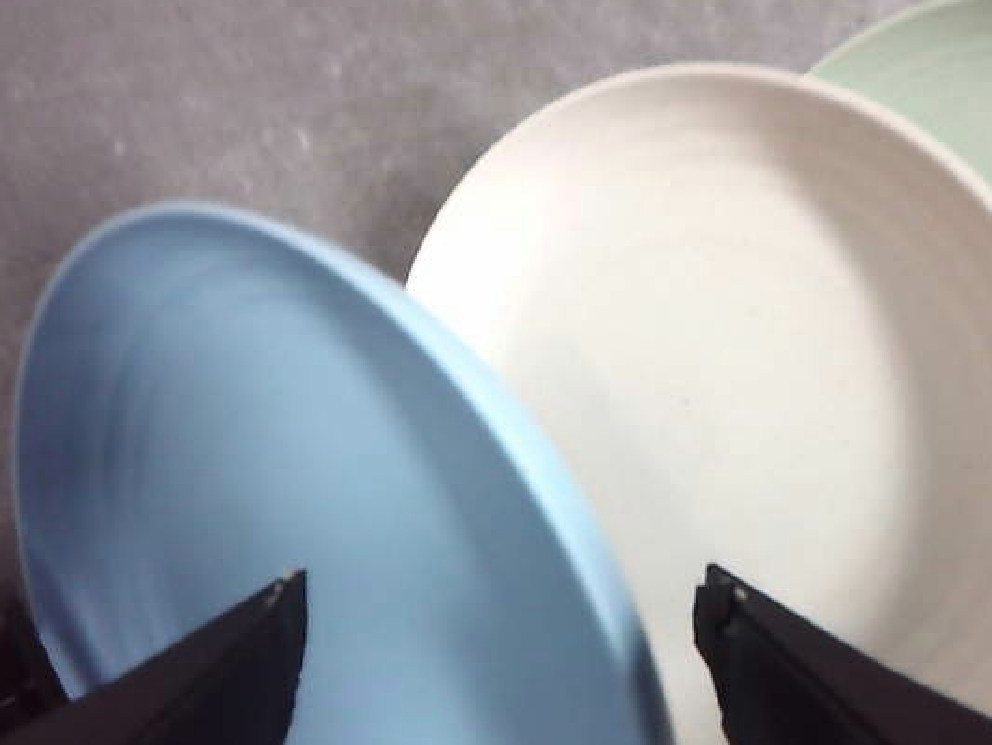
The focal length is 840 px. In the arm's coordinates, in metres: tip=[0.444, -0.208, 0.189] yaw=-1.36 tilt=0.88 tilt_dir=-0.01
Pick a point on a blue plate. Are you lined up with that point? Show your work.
Blue plate: pixel (361, 593)
Going straight down, the gripper lands at: (454, 653)
Error right in the image ≈ -0.017 m
Error up in the image ≈ 0.017 m
Image right, in the arm's axes = (cos(yaw), sin(yaw)) = (cos(-1.36), sin(-1.36)) = (0.209, -0.978)
Image up, in the arm's axes = (-sin(yaw), cos(yaw)) = (0.978, 0.209)
Move = error right × image right + error up × image up = -0.017 × (0.209, -0.978) + 0.017 × (0.978, 0.209) = (0.013, 0.020) m
Target = tip + move = (0.444, -0.208) + (0.013, 0.020) = (0.457, -0.188) m
Length of the move = √(0.013² + 0.020²) = 0.024 m
Lined up (within 0.02 m)? 0.024 ≥ 0.02, so no
